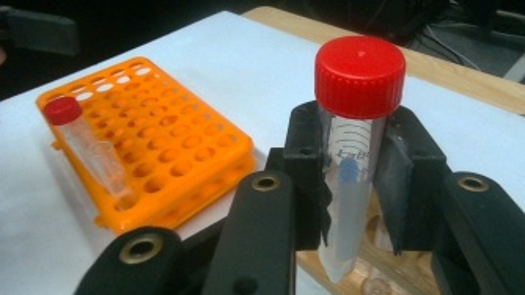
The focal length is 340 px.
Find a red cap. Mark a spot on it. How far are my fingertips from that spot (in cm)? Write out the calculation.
Where the fingertips would meet: at (342, 132), depth ~ 11.2 cm
Red cap: at (62, 110), depth ~ 22.6 cm
Forward = object depth - fingertip depth = 22.6 - 11.2 = 11.4 cm
Right of the fingertips ~ -17.8 cm
Down from the fingertips ~ -0.8 cm
Straight-line distance = sqrt(forward**2 + right**2 + down**2) = sqrt(11.4**2 + (-17.8)**2 + (-0.8)**2) = 21.2 cm
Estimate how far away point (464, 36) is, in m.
1.860
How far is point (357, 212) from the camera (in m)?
0.095
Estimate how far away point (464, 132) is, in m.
0.361
